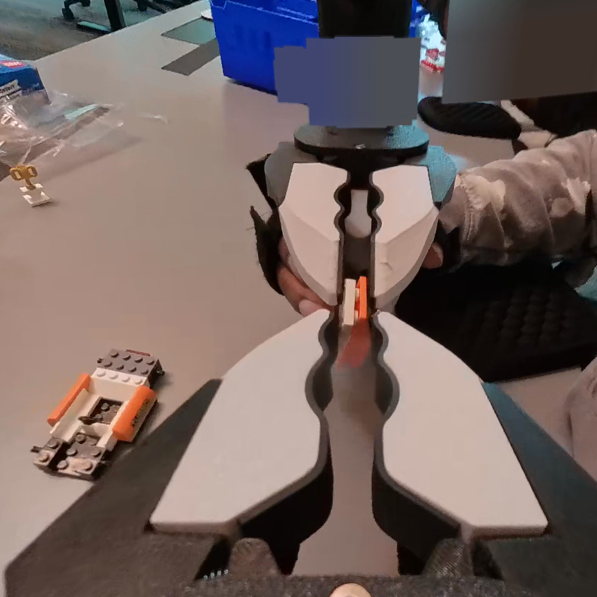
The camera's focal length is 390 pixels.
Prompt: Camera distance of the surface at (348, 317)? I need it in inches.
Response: I'd estimate 5.1 in.

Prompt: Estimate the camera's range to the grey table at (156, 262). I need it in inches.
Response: The grey table at (156, 262) sits about 14.5 in away.

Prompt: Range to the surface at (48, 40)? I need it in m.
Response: The depth is 2.854 m.

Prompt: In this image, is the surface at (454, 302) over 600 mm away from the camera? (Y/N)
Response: N

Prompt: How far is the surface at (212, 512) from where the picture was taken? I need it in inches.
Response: Roughly 2.5 in from the viewpoint.

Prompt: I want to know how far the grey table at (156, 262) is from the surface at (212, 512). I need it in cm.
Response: ~33.0 cm

